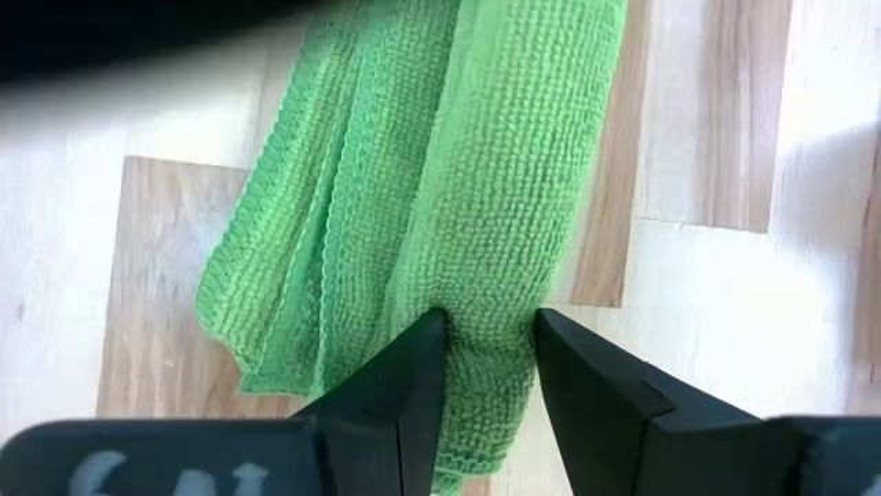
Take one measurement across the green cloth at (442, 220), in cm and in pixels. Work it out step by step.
Real size ~ 7.5 cm
Edges: (255, 169), (562, 254)
Size in pixels = sqrt((562 - 255)**2 + (254 - 169)**2) = 319 px
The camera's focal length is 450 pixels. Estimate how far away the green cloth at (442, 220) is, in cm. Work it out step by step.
Distance from the camera = focal length * real size / size in pixels = 450 * 7.5 / 319 = 10.6 cm
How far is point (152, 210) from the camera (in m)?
0.107
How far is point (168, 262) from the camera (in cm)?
10.8
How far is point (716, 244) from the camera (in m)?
0.123
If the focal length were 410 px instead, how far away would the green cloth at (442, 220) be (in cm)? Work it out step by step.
Distance from the camera = focal length * real size / size in pixels = 410 * 7.5 / 319 = 9.6 cm
